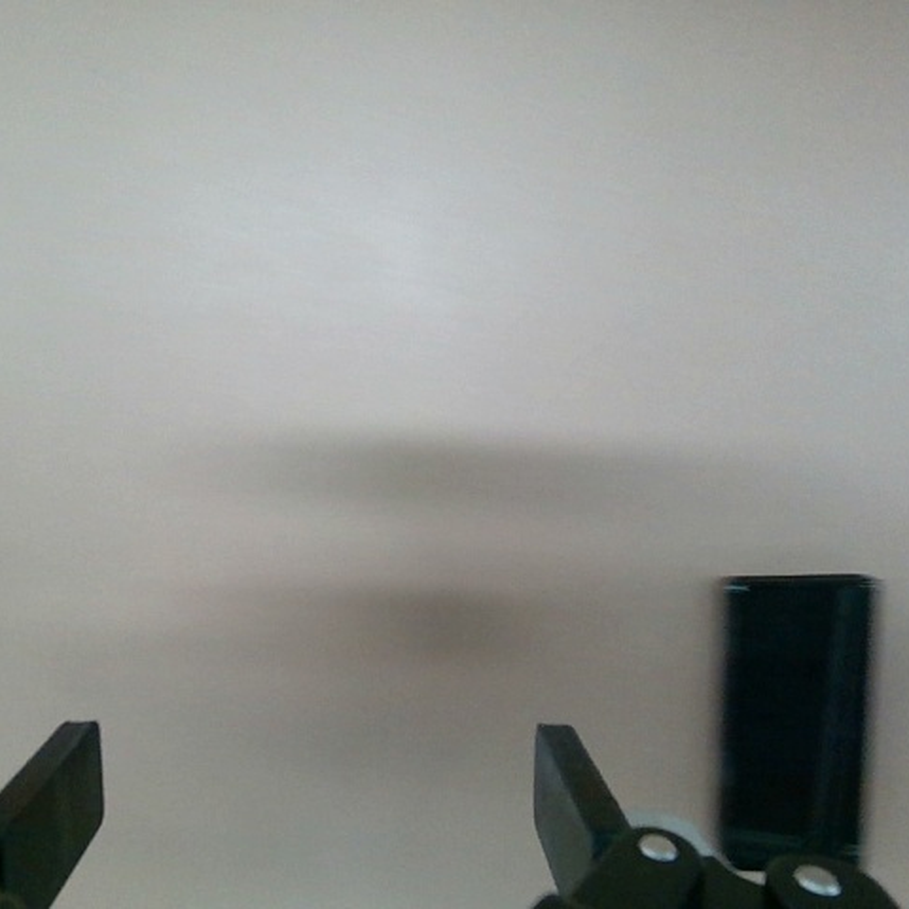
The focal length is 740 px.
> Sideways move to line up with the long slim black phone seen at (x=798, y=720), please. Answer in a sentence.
To line the gripper up with the long slim black phone seen at (x=798, y=720), it needs to move 9.1 in right.
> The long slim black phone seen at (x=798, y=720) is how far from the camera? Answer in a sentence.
In camera coordinates, the long slim black phone seen at (x=798, y=720) has a depth of 14.7 in.
